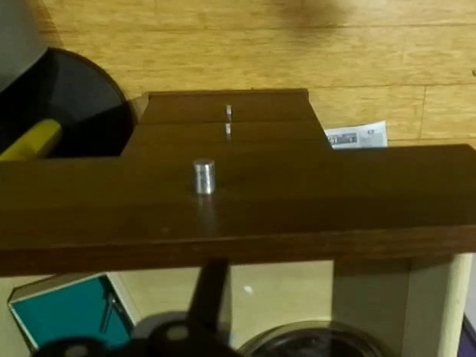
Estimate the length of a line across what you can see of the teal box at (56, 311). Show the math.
Actual size ≈ 7.7 cm
Opposite edges: (12, 312), (130, 310)
Apparent size = √((130 - 12)² + (312 - 310)²) = 118 px
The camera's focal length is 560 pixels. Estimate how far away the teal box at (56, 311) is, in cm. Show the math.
Distance from the camera = focal length · actual size / apparent size = 560 · 7.7 / 118 = 36.5 cm
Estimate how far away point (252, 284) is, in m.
0.397
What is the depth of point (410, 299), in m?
0.401
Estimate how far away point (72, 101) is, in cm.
125.4
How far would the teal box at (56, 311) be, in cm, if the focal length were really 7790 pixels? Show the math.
Distance from the camera = focal length · actual size / apparent size = 7790 · 7.7 / 118 = 508.3 cm
